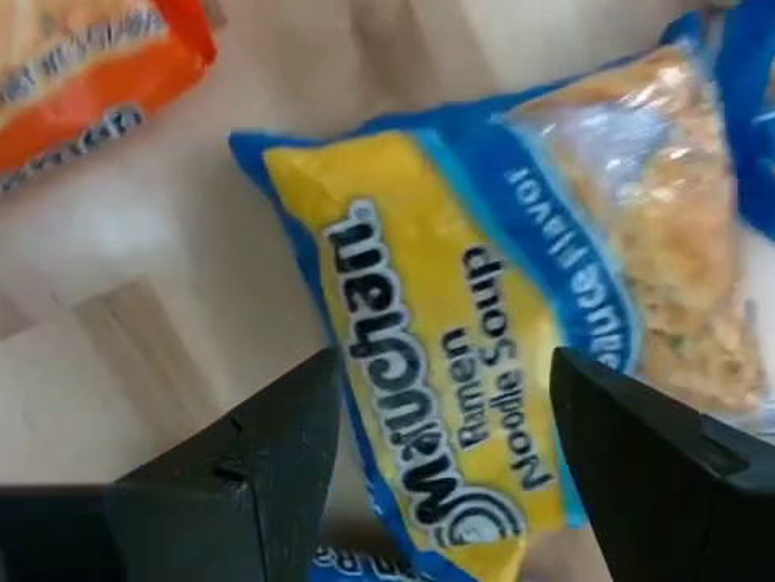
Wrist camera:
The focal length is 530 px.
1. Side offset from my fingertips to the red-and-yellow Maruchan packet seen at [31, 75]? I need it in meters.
For the red-and-yellow Maruchan packet seen at [31, 75]: 0.076 meters left.
